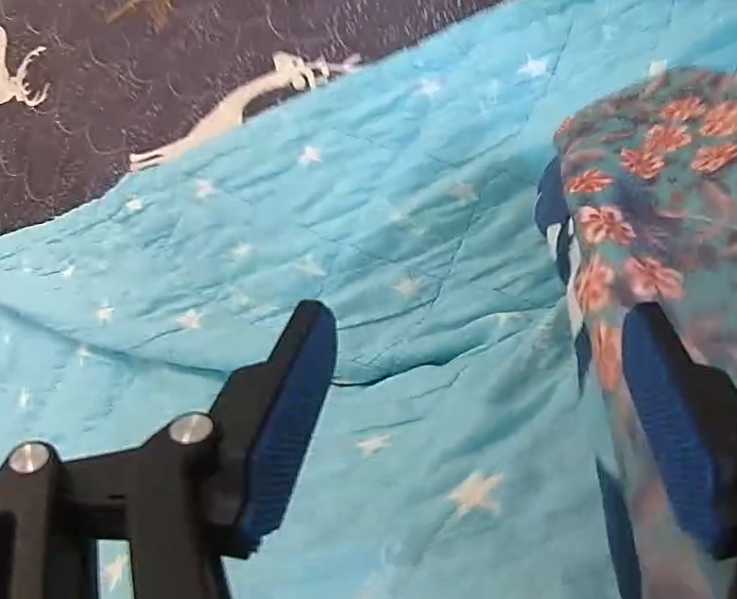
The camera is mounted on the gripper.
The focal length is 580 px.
depth of pixel column 129, row 247 Pixel column 129, row 247 sits about 55.7 centimetres away.
Give me the range from the camera to pixel column 120, row 79. Its depth is about 68.1 centimetres.
Which one is closer to the lens, pixel column 325, row 294 or pixel column 416, row 384, in this image? That would be pixel column 416, row 384.
In this photo, does pixel column 45, row 380 lie less than 70 centimetres from the point the shot was taken from? Return a boolean. True
distance camera pixel column 317, row 196 It's roughly 49.0 centimetres from the lens.
